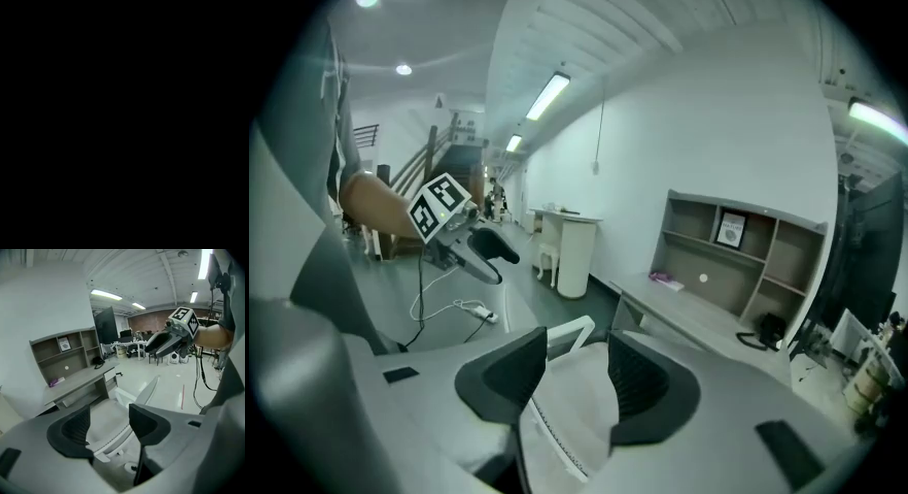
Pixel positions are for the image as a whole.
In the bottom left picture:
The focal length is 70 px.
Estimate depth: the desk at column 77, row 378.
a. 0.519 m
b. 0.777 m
b
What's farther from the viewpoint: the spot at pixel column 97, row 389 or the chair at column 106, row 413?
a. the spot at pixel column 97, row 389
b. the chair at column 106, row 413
a
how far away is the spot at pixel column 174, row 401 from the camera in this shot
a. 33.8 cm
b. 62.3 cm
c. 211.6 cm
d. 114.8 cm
d
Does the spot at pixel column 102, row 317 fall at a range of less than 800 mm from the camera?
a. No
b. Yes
a
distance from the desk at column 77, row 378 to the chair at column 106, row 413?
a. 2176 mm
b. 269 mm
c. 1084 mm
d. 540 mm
d
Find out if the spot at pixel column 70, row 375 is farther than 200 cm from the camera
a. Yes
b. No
b
